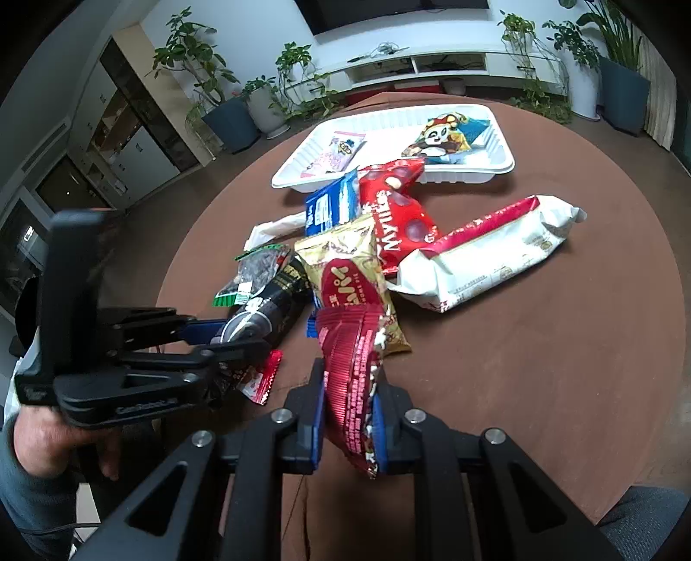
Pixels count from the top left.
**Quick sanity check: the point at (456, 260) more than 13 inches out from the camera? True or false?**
False

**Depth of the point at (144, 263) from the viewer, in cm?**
Its depth is about 161.8 centimeters.

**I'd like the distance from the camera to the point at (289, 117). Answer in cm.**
That's 167.3 centimeters.

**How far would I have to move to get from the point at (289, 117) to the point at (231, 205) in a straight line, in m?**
About 1.824 meters apart.

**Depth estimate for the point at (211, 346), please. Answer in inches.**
Estimated at 5.7 inches.

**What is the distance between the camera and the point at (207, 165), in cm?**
Close to 221.0 centimeters.

